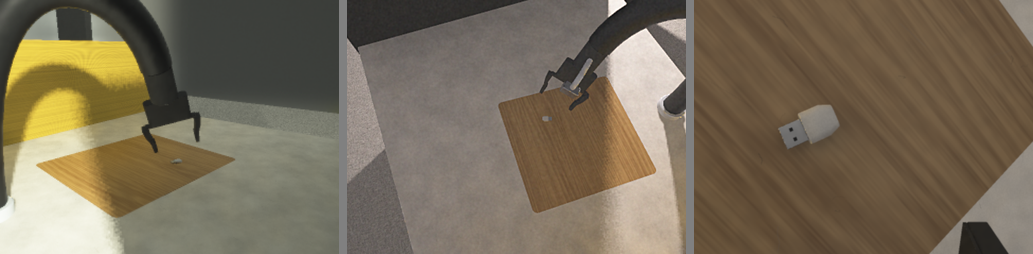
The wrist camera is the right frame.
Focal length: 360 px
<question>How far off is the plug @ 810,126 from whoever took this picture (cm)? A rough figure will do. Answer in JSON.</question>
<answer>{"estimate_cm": 18}</answer>
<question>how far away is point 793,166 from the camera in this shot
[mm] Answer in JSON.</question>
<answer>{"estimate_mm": 189}</answer>
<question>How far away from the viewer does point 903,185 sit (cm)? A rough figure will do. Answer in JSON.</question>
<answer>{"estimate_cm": 21}</answer>
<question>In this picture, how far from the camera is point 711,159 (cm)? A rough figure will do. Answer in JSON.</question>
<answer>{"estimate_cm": 18}</answer>
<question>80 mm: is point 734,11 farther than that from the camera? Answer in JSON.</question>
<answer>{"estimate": true}</answer>
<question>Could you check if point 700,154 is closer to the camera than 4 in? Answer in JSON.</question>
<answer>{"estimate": false}</answer>
